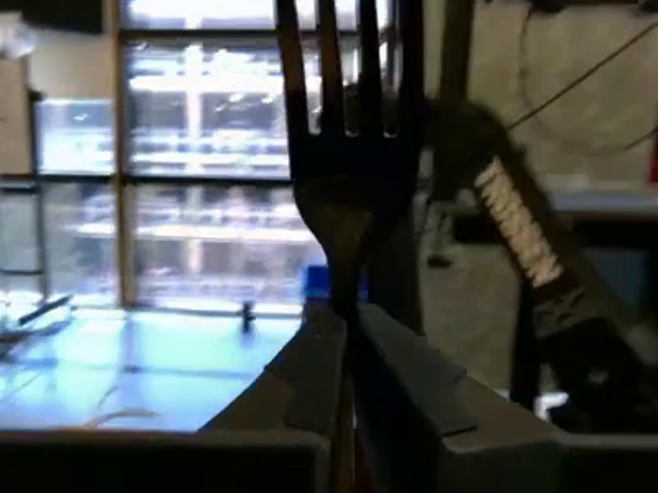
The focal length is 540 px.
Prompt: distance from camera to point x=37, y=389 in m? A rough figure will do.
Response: 2.3 metres

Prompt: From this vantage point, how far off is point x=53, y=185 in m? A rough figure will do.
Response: 3.0 metres

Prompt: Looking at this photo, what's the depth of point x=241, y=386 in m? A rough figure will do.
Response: 2.5 metres

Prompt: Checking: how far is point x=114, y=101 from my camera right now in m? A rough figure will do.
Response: 3.0 metres

